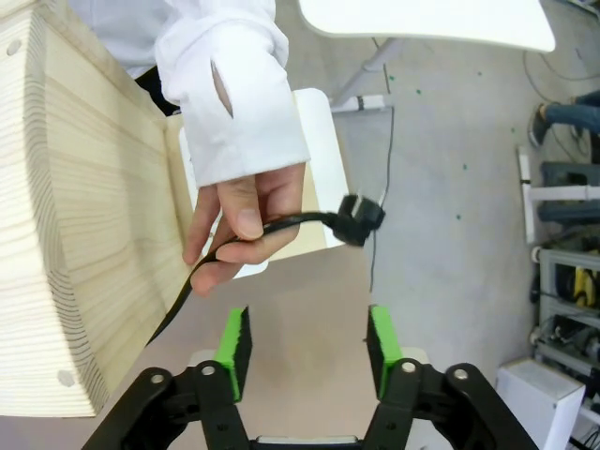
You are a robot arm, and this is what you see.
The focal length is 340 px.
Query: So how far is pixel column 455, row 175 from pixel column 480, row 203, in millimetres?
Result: 203 mm
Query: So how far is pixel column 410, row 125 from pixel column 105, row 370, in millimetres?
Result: 1522 mm
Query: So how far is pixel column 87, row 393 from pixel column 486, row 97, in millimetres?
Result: 1898 mm
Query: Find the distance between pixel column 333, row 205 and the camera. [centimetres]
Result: 41.3 cm
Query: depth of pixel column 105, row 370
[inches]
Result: 5.1 in
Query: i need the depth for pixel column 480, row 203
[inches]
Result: 59.4 in
